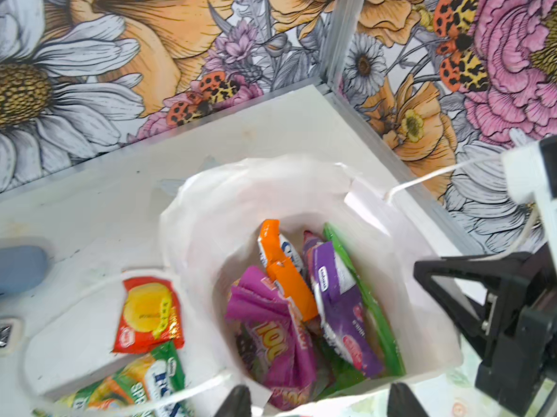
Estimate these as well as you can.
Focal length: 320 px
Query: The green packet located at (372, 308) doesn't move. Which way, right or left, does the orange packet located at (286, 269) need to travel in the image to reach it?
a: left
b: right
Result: b
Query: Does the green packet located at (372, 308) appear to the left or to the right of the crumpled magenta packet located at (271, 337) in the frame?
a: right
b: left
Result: a
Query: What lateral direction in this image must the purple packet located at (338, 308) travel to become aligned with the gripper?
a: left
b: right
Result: a
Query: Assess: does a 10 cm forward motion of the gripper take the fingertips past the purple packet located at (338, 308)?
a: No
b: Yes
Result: a
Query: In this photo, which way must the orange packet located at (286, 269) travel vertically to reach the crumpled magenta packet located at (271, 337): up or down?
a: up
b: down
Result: b
